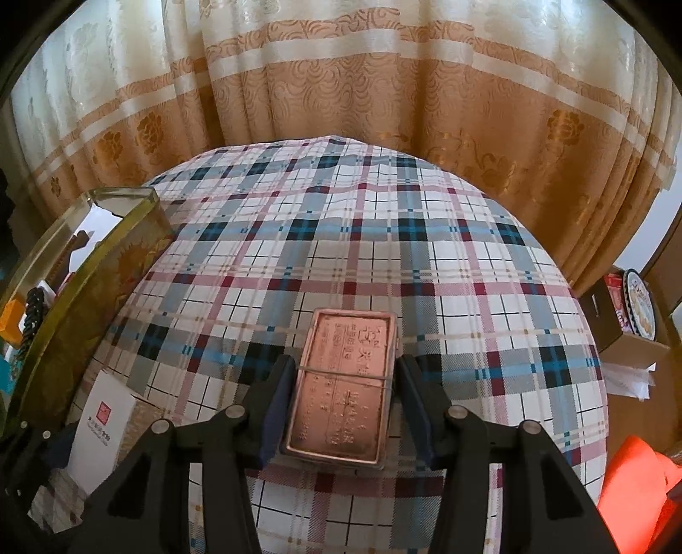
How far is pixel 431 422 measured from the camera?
7.3 centimetres

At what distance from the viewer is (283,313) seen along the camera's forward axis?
0.484 ft

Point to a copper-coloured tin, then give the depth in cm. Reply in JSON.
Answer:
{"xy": [345, 383], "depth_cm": 10.5}

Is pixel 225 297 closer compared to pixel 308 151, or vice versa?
pixel 225 297

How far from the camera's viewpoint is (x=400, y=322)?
13.9cm

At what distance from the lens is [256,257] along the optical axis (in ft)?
0.580

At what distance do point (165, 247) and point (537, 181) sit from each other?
61.8 cm

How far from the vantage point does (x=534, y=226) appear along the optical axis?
0.465 m

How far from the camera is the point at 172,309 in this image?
15.1cm

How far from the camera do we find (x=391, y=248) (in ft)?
0.569

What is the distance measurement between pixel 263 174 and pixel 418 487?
0.291m

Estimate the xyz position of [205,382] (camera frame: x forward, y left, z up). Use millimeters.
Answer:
(121, 75, -48)

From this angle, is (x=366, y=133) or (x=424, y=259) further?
(x=366, y=133)

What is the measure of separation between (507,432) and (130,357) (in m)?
0.207

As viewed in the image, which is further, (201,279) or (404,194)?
(404,194)

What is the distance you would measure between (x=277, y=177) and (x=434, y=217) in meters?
0.161

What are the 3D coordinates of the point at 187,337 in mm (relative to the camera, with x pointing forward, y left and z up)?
(138, 96, -27)

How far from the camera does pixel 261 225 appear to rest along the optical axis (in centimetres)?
19.9

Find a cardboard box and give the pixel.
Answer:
(627, 323)
